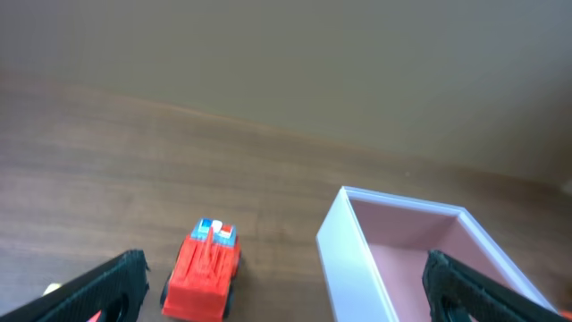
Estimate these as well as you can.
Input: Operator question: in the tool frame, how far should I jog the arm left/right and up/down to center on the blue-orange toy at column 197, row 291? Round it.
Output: Left 0.07 metres, down 0.12 metres.
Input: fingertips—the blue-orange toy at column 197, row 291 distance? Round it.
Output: 0.17 metres.
